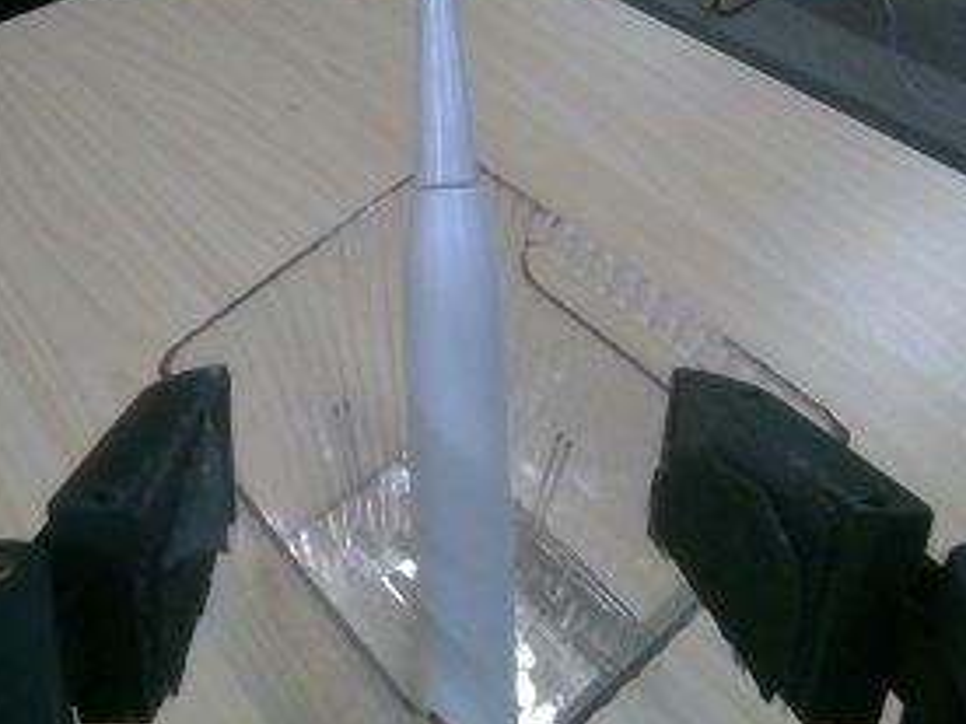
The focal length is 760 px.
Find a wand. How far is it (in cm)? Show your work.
Position in the image: (453, 403)
Edge pixels: (408, 358), (502, 355)
Size in pixels = sqrt((502 - 408)**2 + (358 - 355)**2) = 94 px
Physical size ~ 2.1 cm
Distance = focal length * physical size / size in pixels = 760 * 2.1 / 94 = 17.0 cm
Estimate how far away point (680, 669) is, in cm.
22.5
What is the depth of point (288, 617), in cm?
23.8
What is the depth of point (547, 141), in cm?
37.1
